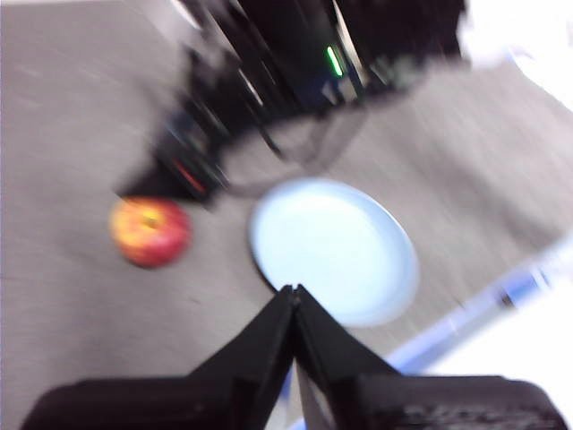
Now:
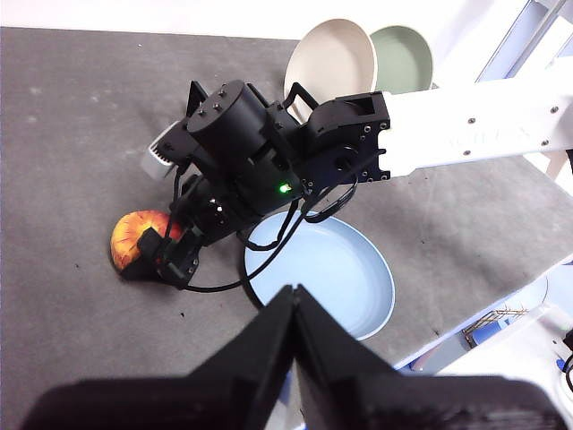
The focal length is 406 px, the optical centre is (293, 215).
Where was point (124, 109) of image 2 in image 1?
[123, 83]
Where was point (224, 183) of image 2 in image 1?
moved
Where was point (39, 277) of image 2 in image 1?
[47, 267]
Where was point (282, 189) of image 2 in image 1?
moved
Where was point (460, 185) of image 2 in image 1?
[489, 139]
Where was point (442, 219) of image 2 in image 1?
[468, 178]
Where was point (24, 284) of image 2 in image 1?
[32, 275]
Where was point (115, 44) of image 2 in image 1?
[112, 11]
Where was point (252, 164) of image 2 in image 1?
moved
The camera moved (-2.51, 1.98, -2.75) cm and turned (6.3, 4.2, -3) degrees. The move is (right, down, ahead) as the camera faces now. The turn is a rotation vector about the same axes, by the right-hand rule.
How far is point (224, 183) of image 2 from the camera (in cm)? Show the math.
Same point in image 1: it moved, so can't triangulate
Depth by eye ≈ 34.3 cm
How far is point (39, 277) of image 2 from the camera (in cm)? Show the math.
Same point in image 1: (47, 267)
Lens distortion: small
With the camera's turn undone = (47, 267) rotated by (-6.3, -4.2, 3) degrees = (-5, 302)
Disparity in x = -5 - 39 = -44 px
Pixels from centre = -5 - 293 = -298 px
Depth = (focal length · move right - pixels from centre · move ahead) / disparity = (406 · (-2.51) - (-298) · (-2.75)) / (-44) = (-1019.06 - 819.5) / (-44) = -1838.56 / (-44) = 41.8 cm
